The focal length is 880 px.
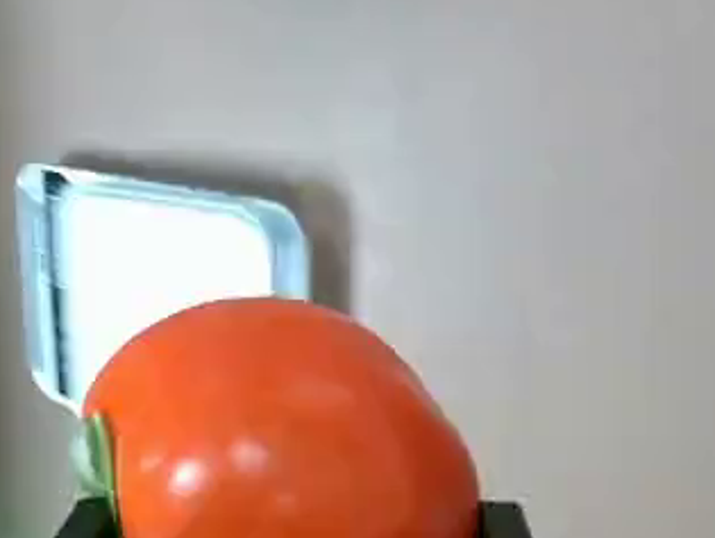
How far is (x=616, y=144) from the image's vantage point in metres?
0.343

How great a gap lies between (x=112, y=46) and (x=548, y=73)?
9.64 inches

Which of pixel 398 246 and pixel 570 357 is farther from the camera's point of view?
pixel 398 246

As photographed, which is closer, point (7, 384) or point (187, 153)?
point (187, 153)

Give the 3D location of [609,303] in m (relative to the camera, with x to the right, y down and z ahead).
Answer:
(0.103, 0.014, 0.361)

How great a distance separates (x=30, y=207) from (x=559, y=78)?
31.4 cm

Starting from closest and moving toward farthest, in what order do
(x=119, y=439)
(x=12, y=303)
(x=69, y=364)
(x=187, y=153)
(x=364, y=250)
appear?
1. (x=119, y=439)
2. (x=364, y=250)
3. (x=187, y=153)
4. (x=69, y=364)
5. (x=12, y=303)

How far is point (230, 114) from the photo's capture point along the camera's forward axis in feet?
1.438

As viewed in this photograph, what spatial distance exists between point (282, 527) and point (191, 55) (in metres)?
0.355

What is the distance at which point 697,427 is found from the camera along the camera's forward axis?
355 mm

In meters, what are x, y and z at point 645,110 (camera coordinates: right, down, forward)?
(0.110, -0.061, 0.334)

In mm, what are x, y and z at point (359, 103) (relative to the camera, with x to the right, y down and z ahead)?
(1, -76, 398)

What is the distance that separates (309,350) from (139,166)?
0.362 meters

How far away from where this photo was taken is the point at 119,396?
0.145 metres

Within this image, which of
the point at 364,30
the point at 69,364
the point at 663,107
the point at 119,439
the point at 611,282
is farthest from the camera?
the point at 69,364

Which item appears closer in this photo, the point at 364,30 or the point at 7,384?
the point at 364,30

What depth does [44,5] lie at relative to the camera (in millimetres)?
490

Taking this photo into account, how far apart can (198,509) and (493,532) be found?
0.144ft

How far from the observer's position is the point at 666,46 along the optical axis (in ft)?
1.064

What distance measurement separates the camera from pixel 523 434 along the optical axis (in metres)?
0.398

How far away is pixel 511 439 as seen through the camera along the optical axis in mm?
402

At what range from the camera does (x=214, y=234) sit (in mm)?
421

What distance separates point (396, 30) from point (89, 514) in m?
0.287
